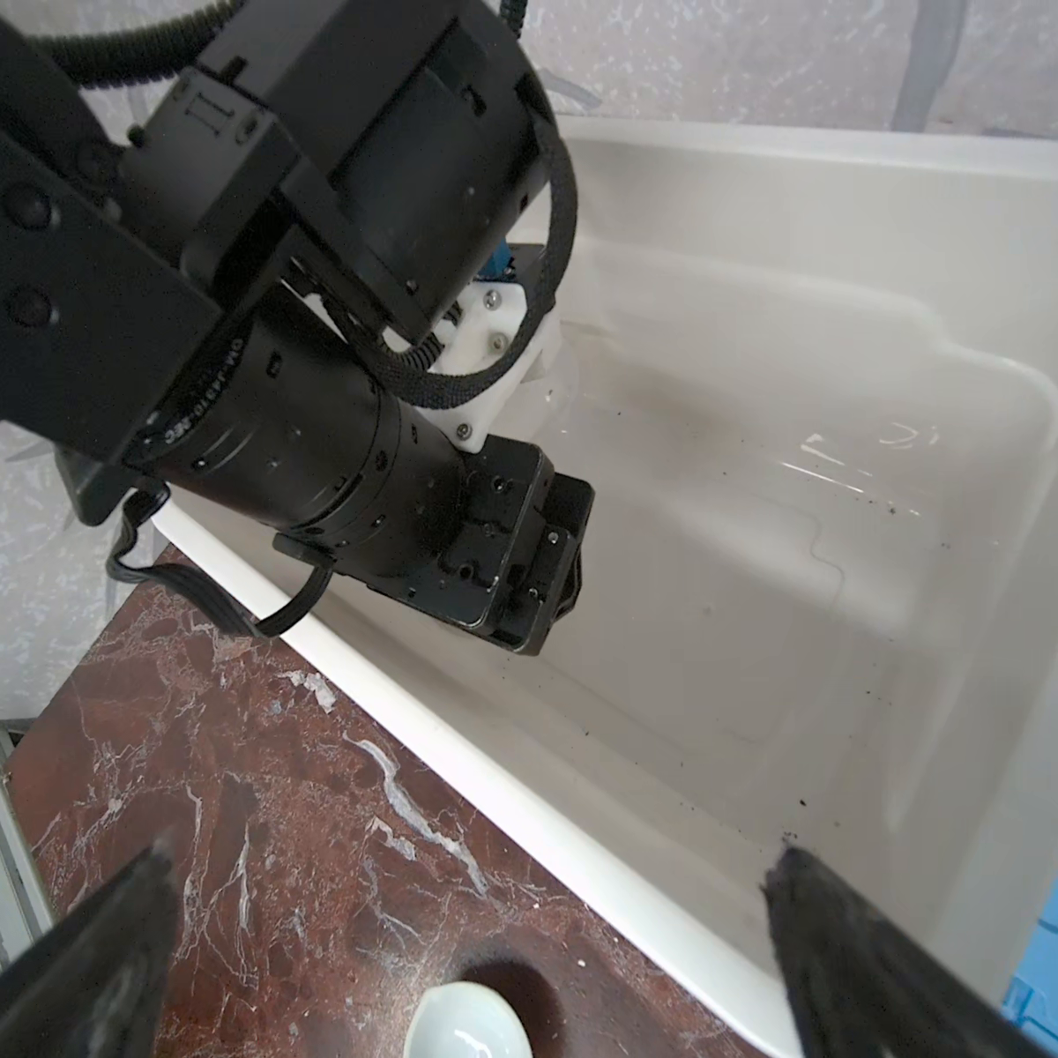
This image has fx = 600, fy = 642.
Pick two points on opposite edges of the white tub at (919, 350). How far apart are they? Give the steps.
True span ~ 23.7 cm
Opposite edges: (595, 905), (1010, 140)
Span in pixels = sqrt((1010 - 595)**2 + (905 - 140)**2) = 870 px
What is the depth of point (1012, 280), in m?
0.198
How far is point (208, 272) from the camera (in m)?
0.113
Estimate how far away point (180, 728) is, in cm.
44.2
